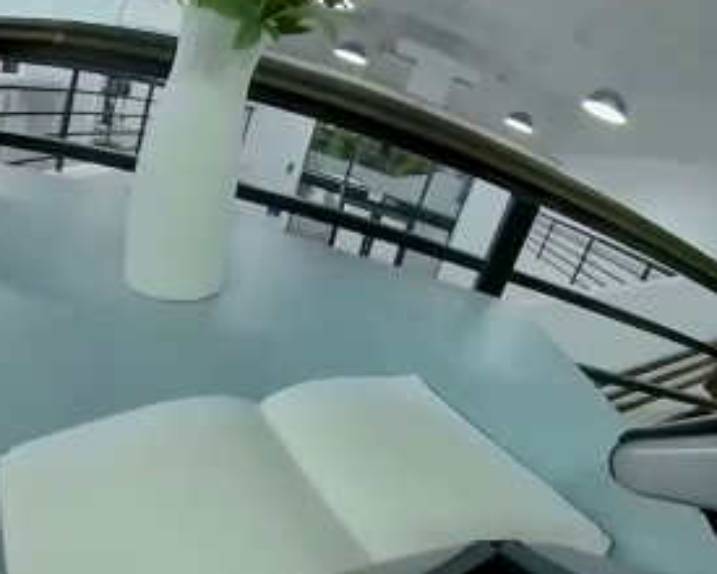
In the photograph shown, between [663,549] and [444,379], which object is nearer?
[663,549]

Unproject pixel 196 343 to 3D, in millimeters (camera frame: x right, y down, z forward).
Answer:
(-129, 41, 318)

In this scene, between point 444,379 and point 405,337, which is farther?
point 405,337

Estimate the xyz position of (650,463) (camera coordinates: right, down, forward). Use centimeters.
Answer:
(13.7, 8.5, 14.1)

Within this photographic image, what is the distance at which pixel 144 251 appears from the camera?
35.4 centimetres

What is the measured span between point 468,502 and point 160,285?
313mm

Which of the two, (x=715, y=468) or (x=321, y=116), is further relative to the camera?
(x=321, y=116)

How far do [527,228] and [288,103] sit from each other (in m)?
0.526

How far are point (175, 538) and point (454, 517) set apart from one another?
149mm

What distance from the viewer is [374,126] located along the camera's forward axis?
0.721 metres

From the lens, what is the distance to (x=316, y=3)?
0.317 meters

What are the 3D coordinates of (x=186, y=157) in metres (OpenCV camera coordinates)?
(-0.145, -0.107, 0.335)

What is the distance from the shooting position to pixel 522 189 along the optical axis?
2.426 feet

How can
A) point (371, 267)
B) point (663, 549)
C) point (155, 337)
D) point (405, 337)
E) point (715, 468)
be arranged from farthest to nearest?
point (371, 267) > point (405, 337) > point (155, 337) > point (663, 549) > point (715, 468)

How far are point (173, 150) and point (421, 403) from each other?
11.52 inches

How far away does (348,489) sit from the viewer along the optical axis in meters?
0.213

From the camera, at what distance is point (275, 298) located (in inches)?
17.00

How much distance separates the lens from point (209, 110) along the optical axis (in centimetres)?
32.9

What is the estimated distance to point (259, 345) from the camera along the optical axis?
0.339 metres

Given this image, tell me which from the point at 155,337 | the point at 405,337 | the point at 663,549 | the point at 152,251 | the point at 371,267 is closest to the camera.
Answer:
the point at 663,549

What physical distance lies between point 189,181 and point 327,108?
0.439 m

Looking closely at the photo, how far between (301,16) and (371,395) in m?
0.318

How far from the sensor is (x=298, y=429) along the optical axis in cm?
25.1
